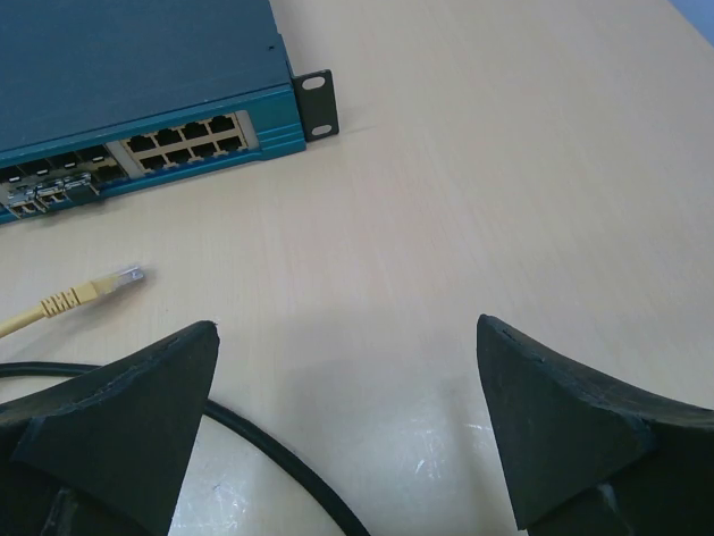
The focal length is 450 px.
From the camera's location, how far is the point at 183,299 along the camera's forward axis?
0.703ft

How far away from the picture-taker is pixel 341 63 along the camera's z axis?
292mm

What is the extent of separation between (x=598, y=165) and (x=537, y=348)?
16.9 cm

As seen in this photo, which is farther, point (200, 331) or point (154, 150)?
point (154, 150)

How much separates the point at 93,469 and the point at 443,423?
0.130 meters

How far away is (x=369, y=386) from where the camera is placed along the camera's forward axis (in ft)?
0.616

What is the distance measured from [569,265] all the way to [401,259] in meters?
0.079

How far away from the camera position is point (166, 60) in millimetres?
234

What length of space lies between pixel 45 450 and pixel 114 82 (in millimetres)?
215

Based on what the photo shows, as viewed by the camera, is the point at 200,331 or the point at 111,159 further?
the point at 111,159

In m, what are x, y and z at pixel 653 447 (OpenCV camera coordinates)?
(0.039, 0.024, 0.058)

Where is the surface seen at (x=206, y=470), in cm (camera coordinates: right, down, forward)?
(-6.0, 8.0, 17.5)

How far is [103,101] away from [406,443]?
0.215 meters

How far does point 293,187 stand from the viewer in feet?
0.798

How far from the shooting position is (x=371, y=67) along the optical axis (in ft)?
0.943

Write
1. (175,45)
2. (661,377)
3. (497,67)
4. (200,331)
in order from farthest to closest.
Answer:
(497,67) > (175,45) > (661,377) > (200,331)

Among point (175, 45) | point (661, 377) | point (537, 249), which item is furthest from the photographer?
point (175, 45)

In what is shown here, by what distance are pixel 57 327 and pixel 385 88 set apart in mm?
222

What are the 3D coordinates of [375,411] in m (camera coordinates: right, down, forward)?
(0.007, 0.059, 0.183)

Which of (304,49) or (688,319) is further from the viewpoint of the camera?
(304,49)

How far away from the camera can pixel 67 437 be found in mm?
75

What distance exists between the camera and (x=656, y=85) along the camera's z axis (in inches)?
10.43

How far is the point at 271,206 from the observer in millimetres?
238
